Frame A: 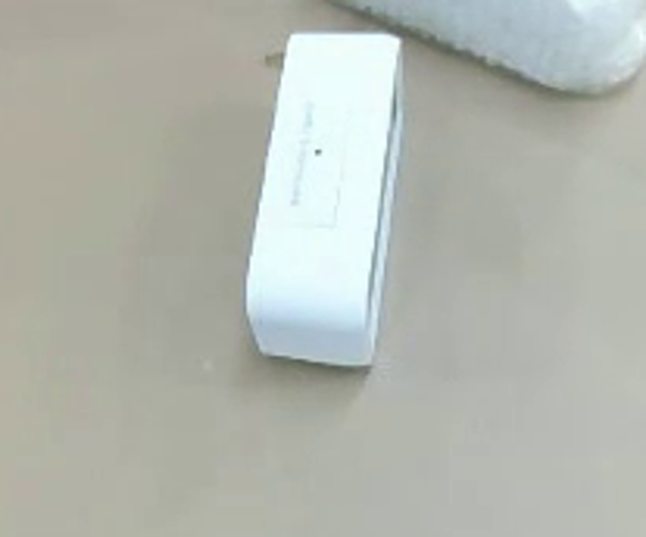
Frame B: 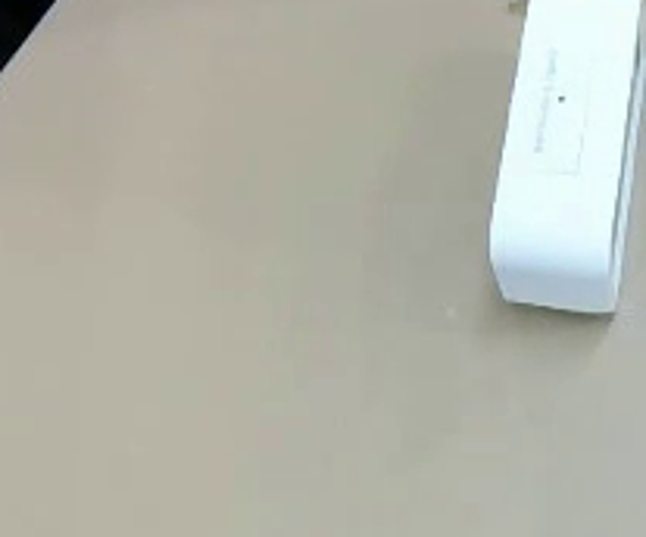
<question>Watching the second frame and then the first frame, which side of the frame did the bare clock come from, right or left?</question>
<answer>right</answer>
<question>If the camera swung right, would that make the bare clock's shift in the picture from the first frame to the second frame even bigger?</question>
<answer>no</answer>
